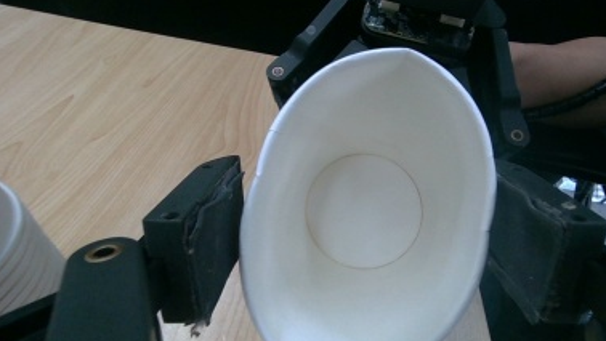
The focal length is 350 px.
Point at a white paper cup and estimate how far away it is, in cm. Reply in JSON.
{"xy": [371, 204], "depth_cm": 11.8}
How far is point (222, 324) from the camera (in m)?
0.21
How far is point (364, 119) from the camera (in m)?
0.10
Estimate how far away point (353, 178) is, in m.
0.12
